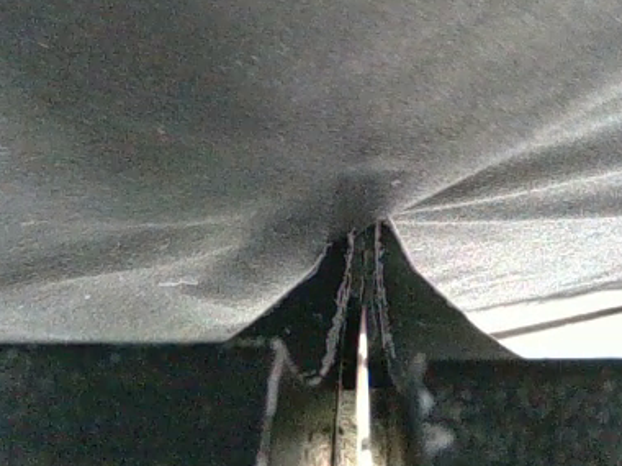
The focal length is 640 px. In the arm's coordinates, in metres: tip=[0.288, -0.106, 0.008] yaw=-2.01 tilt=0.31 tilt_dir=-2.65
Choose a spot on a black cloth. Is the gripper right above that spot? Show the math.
Black cloth: pixel (189, 17)
Spot straight below the gripper: (362, 220)
Offset right in the picture ≈ -0.022 m
Offset up in the picture ≈ 0.082 m
Picture right, in the arm's axes = (cos(yaw), sin(yaw)) = (cos(-2.01), sin(-2.01)) = (-0.425, -0.905)
Picture up, in the arm's axes = (-sin(yaw), cos(yaw)) = (0.905, -0.425)
Move = offset right × picture right + offset up × picture up = -0.022 × (-0.425, -0.905) + 0.082 × (0.905, -0.425) = (0.084, -0.015) m
New position = tip + move = (0.288, -0.106) + (0.084, -0.015) = (0.372, -0.121) m
Distance to move = √(0.084² + (-0.015)²) = 0.085 m
Lined up (within 0.02 m)? 0.085 ≥ 0.02, so no
